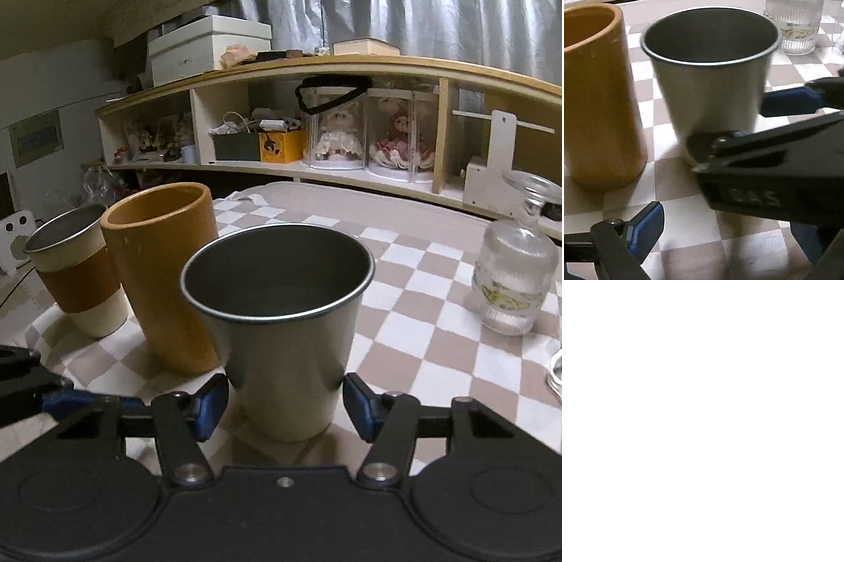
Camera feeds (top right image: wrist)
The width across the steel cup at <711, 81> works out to 6.4cm.
